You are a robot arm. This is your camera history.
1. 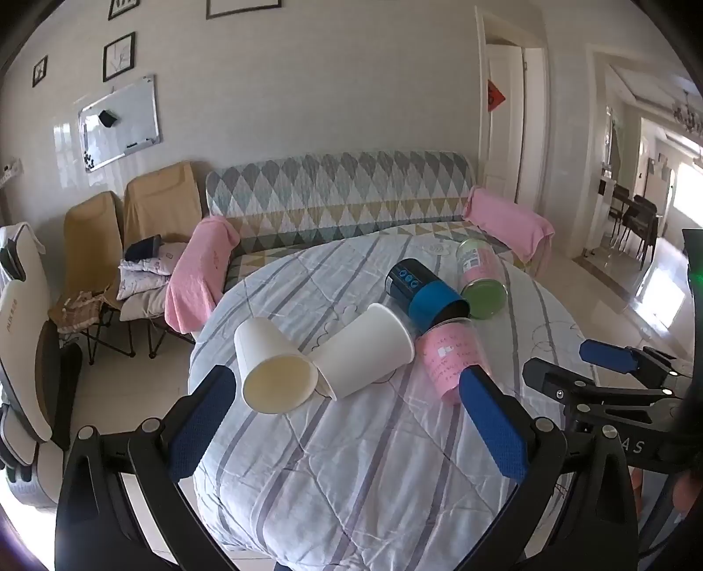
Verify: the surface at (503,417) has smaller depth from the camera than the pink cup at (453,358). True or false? true
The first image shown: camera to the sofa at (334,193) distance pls around 133.8 centimetres
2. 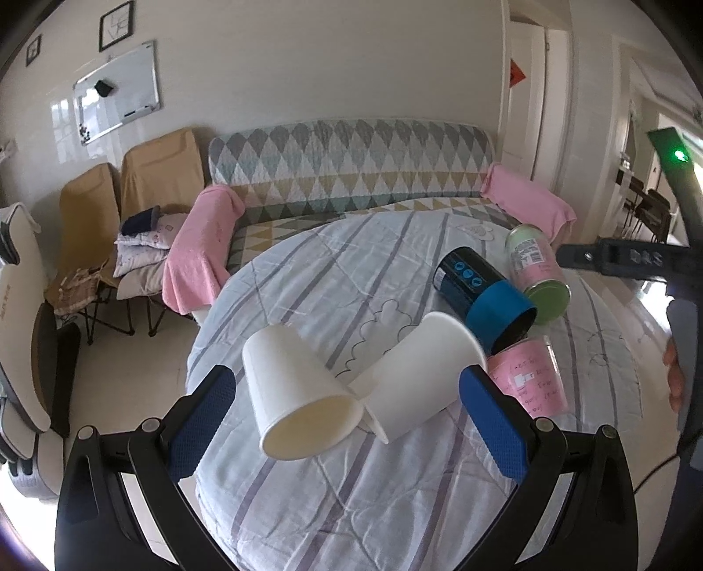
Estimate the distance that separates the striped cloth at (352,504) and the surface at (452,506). around 7.1 centimetres
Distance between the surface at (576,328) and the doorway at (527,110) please around 272.7 centimetres
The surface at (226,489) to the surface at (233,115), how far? around 145.3 centimetres
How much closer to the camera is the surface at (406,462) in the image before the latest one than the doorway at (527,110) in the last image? 152.6 centimetres
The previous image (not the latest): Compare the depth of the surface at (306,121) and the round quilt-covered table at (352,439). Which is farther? the surface at (306,121)
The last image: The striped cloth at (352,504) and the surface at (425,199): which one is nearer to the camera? the striped cloth at (352,504)
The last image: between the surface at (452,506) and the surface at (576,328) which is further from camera the surface at (576,328)
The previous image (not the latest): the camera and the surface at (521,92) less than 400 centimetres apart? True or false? true
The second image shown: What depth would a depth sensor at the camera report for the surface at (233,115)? around 106.5 centimetres
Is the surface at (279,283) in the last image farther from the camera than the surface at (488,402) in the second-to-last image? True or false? true
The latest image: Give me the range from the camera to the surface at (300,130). around 113.2 centimetres
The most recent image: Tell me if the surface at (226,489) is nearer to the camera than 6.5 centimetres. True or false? false
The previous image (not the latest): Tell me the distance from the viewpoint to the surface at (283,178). around 126.3 centimetres
